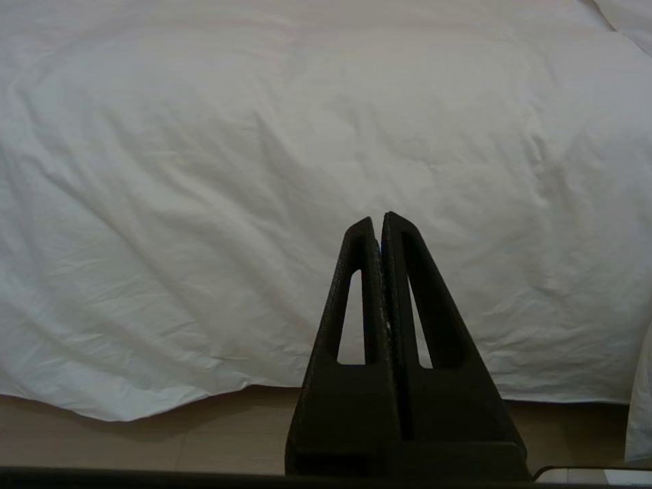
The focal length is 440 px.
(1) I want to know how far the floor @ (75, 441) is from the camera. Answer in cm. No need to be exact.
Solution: ~80 cm
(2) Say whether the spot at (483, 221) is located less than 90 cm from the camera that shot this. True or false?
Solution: True
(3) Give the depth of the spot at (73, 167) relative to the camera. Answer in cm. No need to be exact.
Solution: ~50 cm
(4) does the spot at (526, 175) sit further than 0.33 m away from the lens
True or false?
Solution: True
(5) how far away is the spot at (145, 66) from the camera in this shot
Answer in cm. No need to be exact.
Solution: ~52 cm
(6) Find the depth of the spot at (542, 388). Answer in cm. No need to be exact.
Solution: ~61 cm
